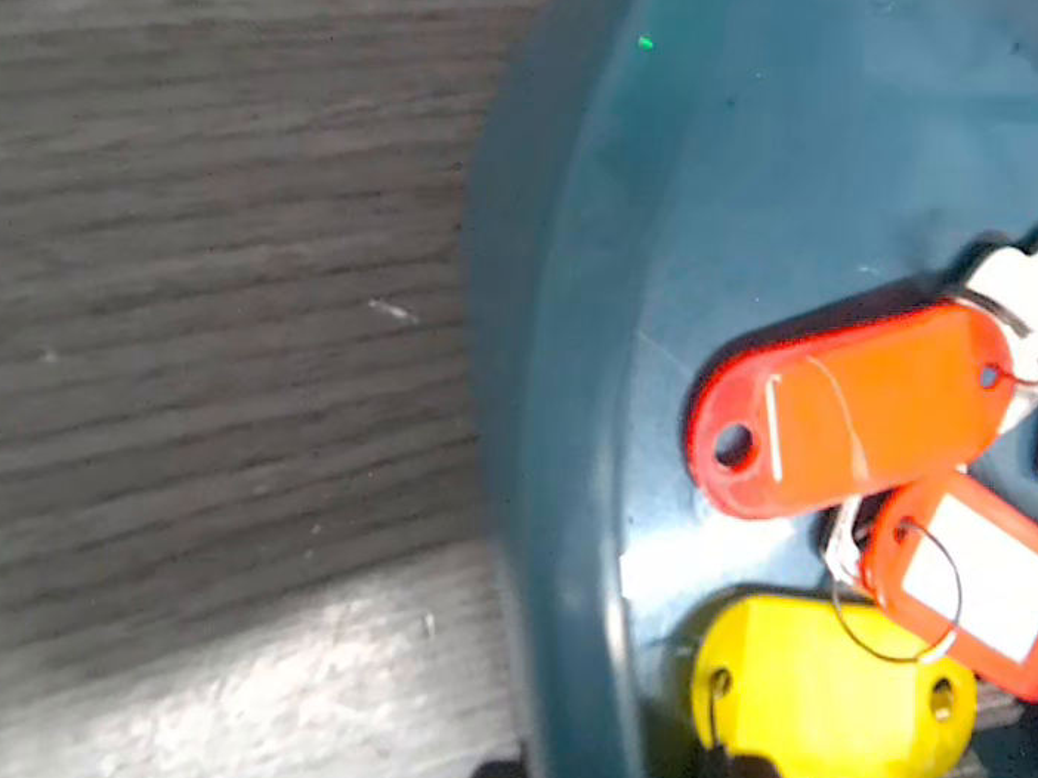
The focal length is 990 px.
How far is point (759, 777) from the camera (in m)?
0.088
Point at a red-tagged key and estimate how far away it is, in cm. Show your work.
Location: (852, 411)
Edge pixels: (828, 331), (872, 493)
Span in the image = √((872 - 828)² + (493 - 331)²) = 168 px
Physical span ≈ 2.1 cm
Depth = focal length × physical span / span in the image = 990 × 2.1 / 168 = 12.4 cm
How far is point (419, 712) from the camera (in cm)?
12.1
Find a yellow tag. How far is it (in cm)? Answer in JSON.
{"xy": [793, 694], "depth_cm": 12.7}
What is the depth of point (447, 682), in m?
0.122
